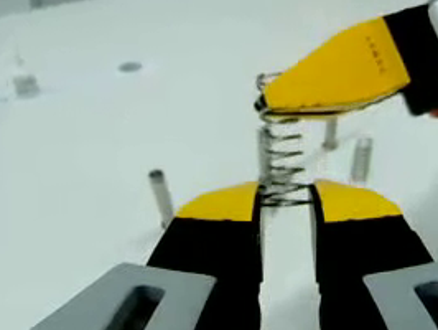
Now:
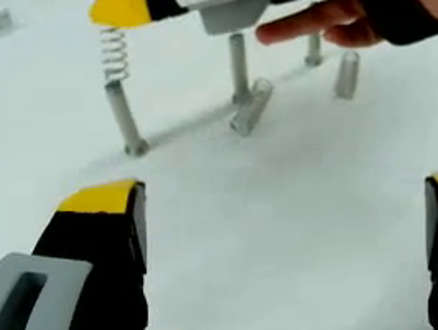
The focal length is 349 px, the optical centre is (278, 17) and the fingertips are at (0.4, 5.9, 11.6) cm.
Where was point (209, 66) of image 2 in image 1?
[239, 152]
